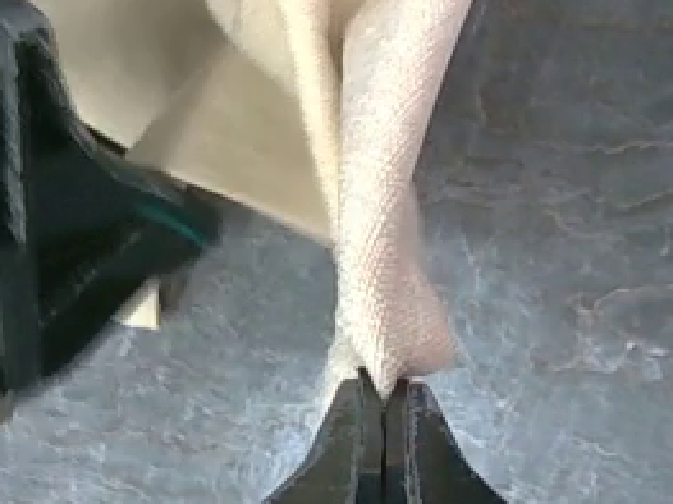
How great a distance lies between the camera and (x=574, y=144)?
0.938 feet

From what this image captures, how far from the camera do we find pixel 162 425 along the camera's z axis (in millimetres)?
337

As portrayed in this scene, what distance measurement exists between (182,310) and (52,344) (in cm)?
9.8

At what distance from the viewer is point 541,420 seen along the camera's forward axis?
0.943 feet

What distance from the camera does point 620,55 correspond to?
0.281 meters

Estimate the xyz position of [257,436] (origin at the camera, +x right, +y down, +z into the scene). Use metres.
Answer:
(-0.025, 0.059, 0.323)

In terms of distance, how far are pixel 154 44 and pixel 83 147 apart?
99 mm

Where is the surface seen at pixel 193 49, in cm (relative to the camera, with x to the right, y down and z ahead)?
(-4.2, -6.1, 30.5)

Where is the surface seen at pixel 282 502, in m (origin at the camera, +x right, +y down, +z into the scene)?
(-0.005, 0.025, 0.098)

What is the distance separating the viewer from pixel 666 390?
0.274m

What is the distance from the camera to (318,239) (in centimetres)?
31.7

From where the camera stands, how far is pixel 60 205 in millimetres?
224

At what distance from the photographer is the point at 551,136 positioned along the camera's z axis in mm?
288

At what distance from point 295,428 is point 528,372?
0.254 ft

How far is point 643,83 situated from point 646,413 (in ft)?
0.306

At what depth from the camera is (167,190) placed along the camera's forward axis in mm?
255
